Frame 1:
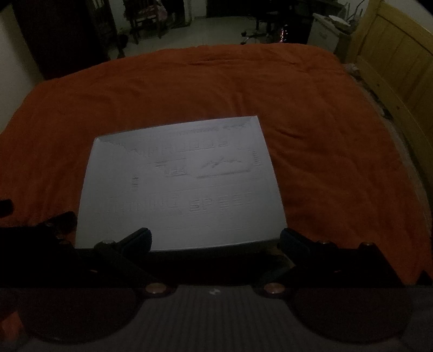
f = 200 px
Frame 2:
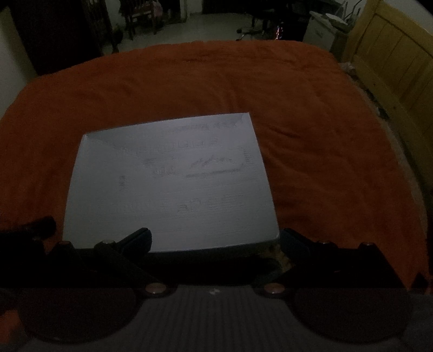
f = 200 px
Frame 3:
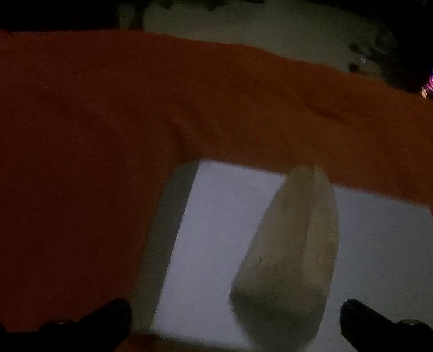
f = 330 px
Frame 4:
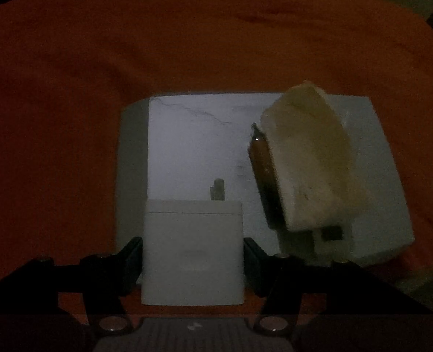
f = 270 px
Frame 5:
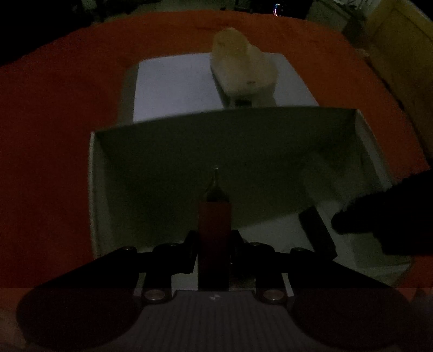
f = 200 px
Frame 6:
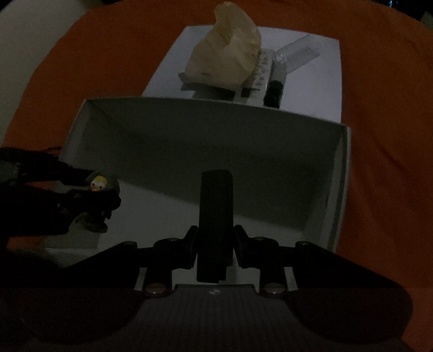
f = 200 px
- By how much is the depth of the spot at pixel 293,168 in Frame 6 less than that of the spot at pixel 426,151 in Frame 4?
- 13.5 cm
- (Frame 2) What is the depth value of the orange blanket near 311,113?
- 53.5 cm
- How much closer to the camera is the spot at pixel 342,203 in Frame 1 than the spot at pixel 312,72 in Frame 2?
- 27.2 cm
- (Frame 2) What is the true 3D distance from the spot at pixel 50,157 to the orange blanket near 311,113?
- 85.6 cm
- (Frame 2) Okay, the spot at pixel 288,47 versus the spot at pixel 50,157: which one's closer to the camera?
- the spot at pixel 50,157
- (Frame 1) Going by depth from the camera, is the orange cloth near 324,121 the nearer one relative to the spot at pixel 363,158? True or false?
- false
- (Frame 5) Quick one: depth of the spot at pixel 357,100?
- 42.4 cm
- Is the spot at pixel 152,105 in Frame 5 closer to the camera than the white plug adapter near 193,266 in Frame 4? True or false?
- false
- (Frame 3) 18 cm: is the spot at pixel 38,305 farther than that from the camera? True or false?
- true
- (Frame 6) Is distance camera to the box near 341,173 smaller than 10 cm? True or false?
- false
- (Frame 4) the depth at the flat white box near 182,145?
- 31.8 cm
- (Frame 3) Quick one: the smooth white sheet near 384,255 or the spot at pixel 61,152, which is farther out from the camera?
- the spot at pixel 61,152
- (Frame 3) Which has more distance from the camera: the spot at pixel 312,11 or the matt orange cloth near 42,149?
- the spot at pixel 312,11
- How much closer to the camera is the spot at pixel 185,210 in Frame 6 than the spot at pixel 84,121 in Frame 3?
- 19.5 cm
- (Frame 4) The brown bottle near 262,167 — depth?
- 30.2 cm
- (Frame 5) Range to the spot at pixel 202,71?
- 34.9 cm
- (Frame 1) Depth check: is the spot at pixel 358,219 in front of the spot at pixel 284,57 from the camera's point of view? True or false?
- true
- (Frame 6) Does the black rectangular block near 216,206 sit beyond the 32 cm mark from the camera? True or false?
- false
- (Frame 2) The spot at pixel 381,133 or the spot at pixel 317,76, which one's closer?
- the spot at pixel 381,133
